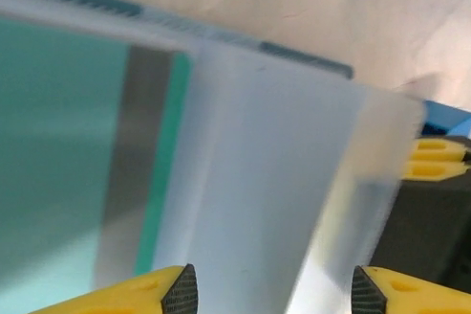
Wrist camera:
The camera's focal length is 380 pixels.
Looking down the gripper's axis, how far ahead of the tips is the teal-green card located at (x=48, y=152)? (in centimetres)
1.0 centimetres
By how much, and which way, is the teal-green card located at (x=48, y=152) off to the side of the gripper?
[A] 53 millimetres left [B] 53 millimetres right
[A]
